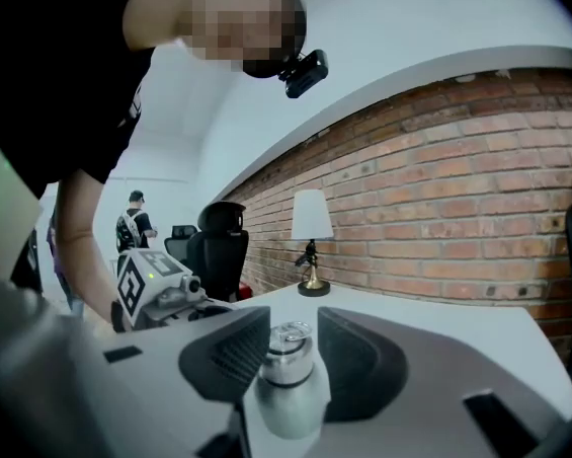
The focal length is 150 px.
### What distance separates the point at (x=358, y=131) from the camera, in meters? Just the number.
0.50

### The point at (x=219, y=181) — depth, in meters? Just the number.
1.48

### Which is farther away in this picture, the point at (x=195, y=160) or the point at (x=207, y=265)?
point at (x=195, y=160)

